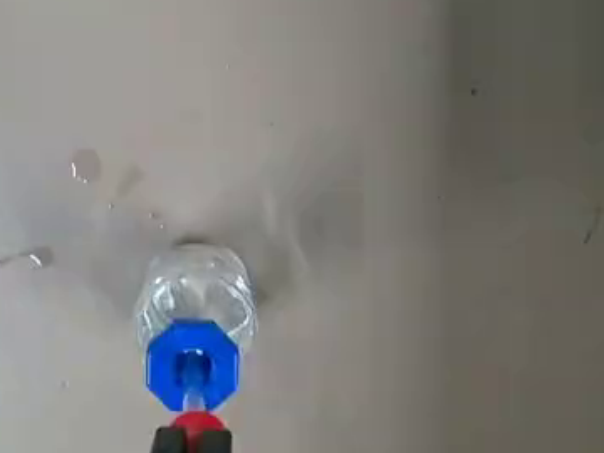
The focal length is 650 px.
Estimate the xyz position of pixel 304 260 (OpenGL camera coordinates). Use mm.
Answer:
(0, -18, -345)

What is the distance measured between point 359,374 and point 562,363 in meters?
0.113

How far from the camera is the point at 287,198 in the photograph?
33.8 cm

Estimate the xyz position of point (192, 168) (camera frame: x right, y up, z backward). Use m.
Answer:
(-0.057, 0.030, -0.329)

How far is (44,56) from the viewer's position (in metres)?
0.310

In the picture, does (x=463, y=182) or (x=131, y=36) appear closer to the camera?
(x=131, y=36)

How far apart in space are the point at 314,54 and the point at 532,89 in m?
0.113

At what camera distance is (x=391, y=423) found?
0.368 meters

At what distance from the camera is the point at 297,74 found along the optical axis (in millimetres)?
327

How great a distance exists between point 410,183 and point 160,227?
0.431ft

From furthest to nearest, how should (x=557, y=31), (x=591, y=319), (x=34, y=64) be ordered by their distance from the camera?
1. (x=591, y=319)
2. (x=557, y=31)
3. (x=34, y=64)

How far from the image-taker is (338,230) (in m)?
0.344

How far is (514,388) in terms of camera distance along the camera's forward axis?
1.224ft

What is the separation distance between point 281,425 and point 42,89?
21.9 cm

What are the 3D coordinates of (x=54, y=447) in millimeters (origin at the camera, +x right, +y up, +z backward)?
(-137, -123, -346)

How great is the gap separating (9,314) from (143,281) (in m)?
0.074

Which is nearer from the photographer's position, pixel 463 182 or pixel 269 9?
pixel 269 9

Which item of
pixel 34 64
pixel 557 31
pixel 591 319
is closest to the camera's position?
pixel 34 64

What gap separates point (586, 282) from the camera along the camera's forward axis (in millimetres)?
367

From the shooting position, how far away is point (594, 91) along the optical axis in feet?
1.144

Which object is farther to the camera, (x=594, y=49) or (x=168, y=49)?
(x=594, y=49)

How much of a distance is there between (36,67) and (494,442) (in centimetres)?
31.9

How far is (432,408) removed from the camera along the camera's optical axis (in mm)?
369
